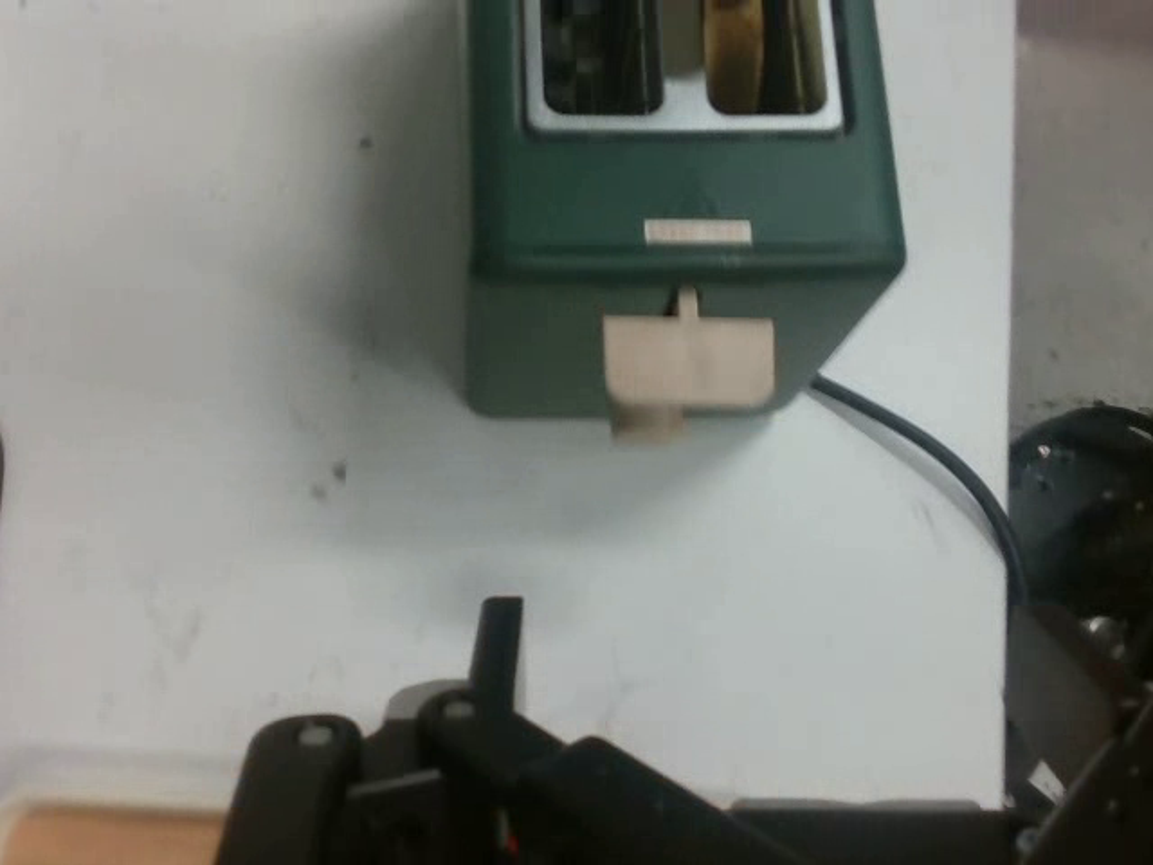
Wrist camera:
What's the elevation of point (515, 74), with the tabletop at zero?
0.161 metres
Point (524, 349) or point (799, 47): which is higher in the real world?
Point (799, 47)
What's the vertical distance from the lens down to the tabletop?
0.446 metres
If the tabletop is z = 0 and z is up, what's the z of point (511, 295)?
0.144 metres
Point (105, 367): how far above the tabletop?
0.000 metres
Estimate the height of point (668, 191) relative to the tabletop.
0.162 metres
